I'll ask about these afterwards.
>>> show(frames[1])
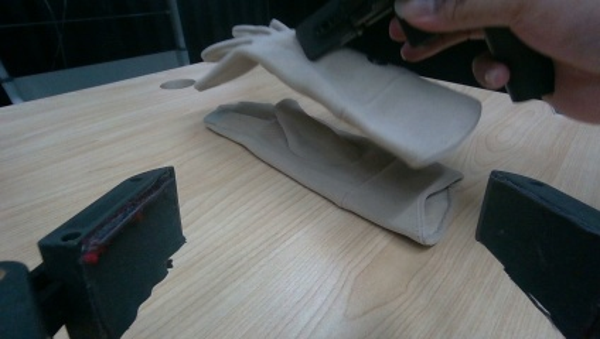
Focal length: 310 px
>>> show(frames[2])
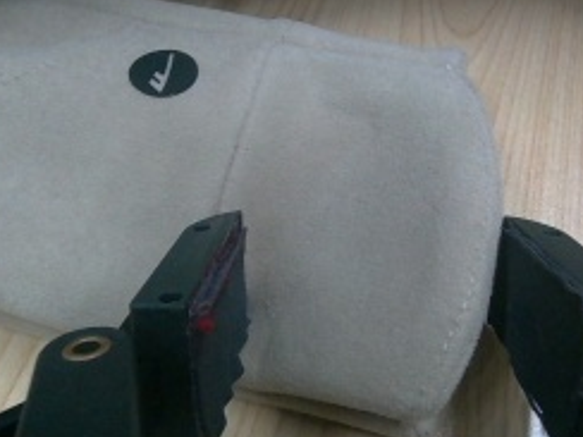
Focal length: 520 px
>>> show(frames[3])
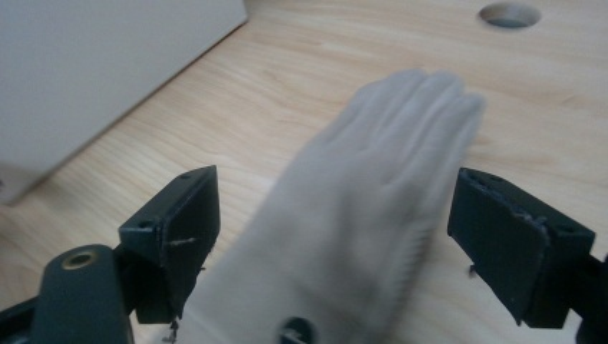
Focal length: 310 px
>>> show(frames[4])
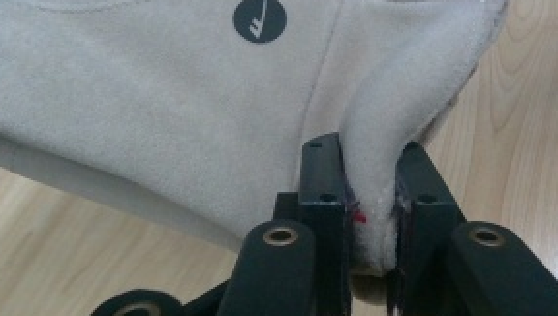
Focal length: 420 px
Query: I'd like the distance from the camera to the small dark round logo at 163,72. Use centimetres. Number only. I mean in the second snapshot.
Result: 14.4
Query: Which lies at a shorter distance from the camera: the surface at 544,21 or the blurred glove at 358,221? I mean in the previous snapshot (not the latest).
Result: blurred glove at 358,221
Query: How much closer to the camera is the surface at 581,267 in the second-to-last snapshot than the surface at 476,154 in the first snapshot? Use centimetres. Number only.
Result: 19.4
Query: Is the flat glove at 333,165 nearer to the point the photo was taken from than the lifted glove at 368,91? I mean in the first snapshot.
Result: No
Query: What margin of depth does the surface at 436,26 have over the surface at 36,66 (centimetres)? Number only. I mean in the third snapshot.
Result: 8.6
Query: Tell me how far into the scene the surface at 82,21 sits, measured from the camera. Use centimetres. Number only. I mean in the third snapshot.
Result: 21.8
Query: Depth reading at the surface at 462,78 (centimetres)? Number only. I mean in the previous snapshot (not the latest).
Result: 24.3
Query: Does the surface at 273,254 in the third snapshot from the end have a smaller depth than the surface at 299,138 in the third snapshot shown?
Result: Yes
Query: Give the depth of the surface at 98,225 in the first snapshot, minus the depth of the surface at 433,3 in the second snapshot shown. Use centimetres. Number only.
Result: -10.5
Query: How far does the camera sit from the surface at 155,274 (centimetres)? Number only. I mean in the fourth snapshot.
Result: 26.0
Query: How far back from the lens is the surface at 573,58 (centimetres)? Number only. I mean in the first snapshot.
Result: 13.3
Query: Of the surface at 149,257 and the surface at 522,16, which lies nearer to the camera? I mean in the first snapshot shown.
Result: surface at 149,257
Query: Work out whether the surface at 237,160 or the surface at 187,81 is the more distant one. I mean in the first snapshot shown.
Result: surface at 187,81
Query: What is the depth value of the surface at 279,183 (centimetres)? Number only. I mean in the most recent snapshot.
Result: 12.6
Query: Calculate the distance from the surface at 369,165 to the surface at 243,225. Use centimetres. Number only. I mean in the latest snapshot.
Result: 4.5
